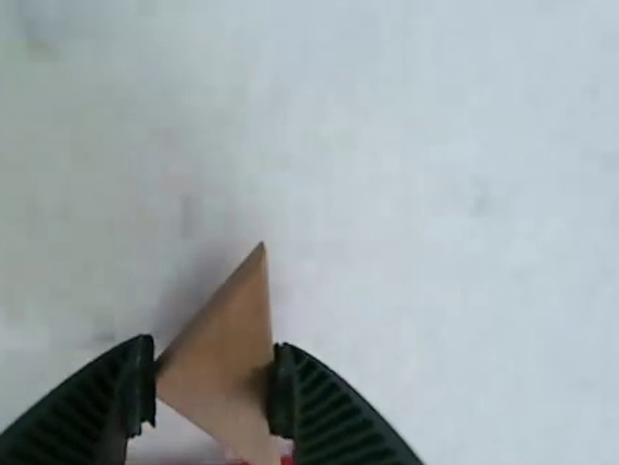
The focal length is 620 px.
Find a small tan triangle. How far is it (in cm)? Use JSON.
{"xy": [213, 368], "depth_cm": 11.5}
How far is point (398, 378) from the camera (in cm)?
12.9
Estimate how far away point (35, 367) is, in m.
0.128
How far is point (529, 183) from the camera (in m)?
0.115
